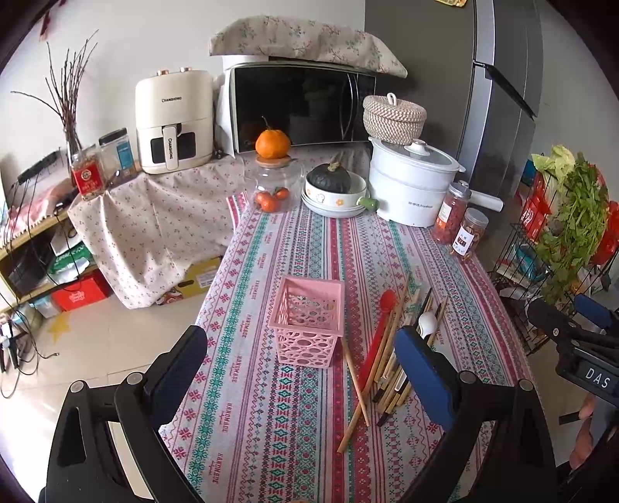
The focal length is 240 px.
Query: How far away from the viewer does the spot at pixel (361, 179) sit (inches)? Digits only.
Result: 23.0
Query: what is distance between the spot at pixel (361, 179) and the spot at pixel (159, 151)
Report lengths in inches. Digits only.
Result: 22.1
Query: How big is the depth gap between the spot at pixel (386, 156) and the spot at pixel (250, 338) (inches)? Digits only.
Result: 5.9
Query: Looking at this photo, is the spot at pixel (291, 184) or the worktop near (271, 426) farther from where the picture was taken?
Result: spot at pixel (291, 184)
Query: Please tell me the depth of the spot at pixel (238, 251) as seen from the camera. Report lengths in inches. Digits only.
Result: 18.5
